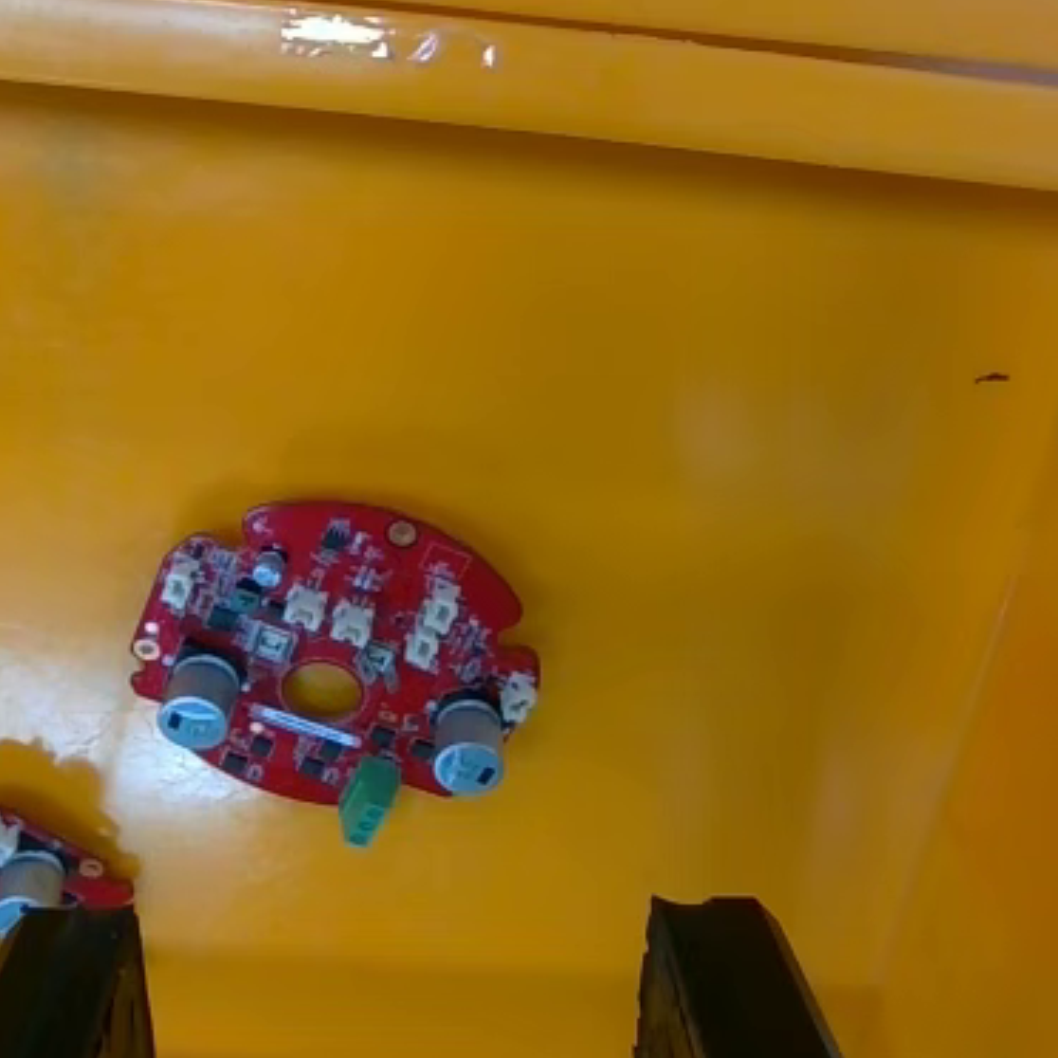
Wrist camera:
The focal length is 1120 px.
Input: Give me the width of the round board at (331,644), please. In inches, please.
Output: It measures about 3.4 inches.
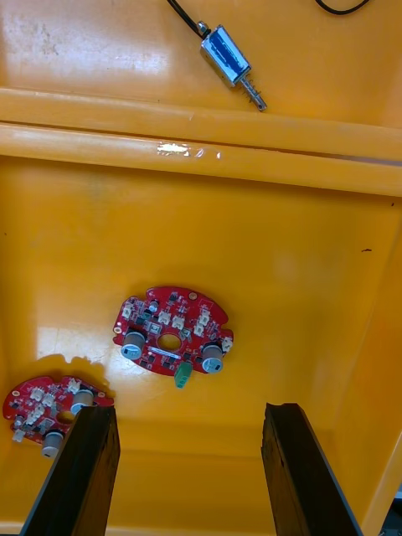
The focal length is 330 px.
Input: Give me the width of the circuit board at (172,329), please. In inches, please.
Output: It measures about 3.4 inches.
